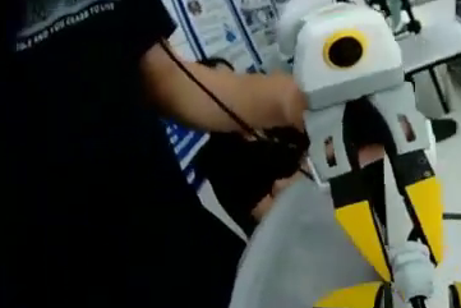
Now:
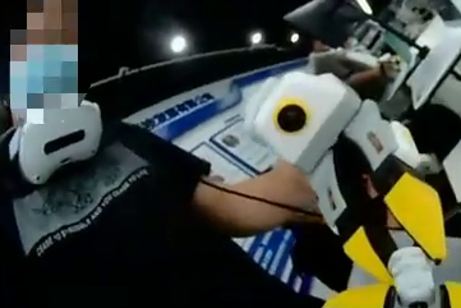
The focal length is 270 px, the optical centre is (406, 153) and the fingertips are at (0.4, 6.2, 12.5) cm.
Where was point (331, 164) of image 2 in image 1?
[340, 116]
